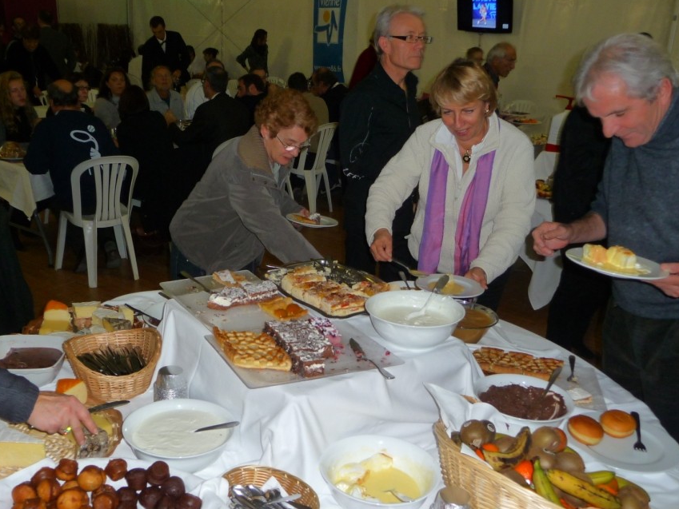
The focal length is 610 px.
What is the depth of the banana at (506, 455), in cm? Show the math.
Edge pixels: (483, 459), (530, 433)
Physical span parallel to the image plane ≈ 12.1 cm
Span in pixels = √((530 - 483)² + (459 - 433)²) = 54 px
Depth = focal length · physical span / span in pixels = 610 · 12.1 / 54 = 136.7 cm
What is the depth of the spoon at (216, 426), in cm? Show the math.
Edge pixels: (193, 431), (239, 423)
Physical span parallel to the image plane ≈ 11.9 cm
Span in pixels = √((239 - 193)² + (431 - 423)²) = 47 px
Depth = focal length · physical span / span in pixels = 610 · 11.9 / 47 = 154.4 cm
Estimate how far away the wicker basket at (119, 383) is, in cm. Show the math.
Edge pixels: (64, 351), (161, 351)
Physical span parallel to the image plane ≈ 29.3 cm
Span in pixels = 161 - 64 = 97 px
Depth = focal length · physical span / span in pixels = 610 · 29.3 / 97 = 184.3 cm
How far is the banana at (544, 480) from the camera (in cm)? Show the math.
Edge pixels: (535, 459), (561, 506)
Physical span parallel to the image plane ≈ 11.4 cm
Span in pixels = √((561 - 535)² + (506 - 459)²) = 54 px
Depth = focal length · physical span / span in pixels = 610 · 11.4 / 54 = 128.8 cm
